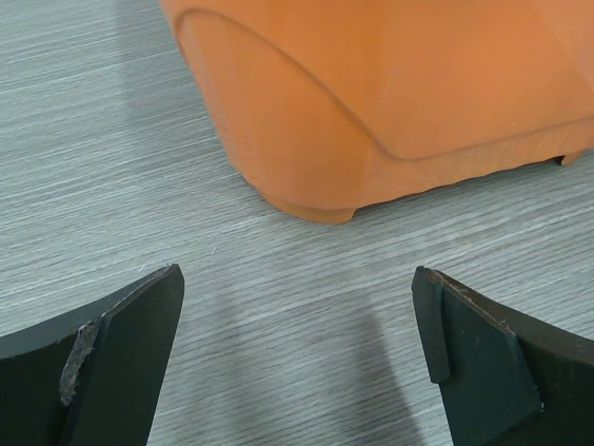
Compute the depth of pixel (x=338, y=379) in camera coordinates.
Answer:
Roughly 7.3 inches from the viewpoint.
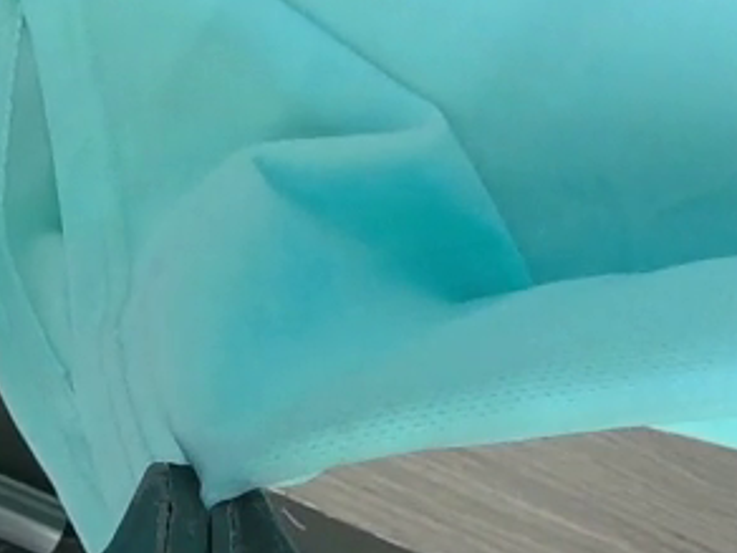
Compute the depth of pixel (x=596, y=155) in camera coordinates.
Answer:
Roughly 11.1 inches from the viewpoint.
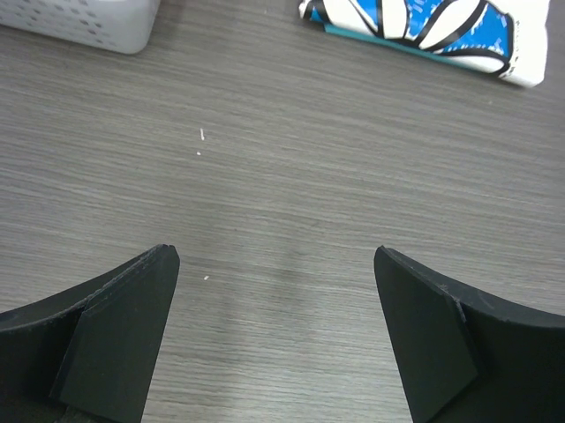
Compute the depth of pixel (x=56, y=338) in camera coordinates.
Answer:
Roughly 2.7 inches from the viewpoint.
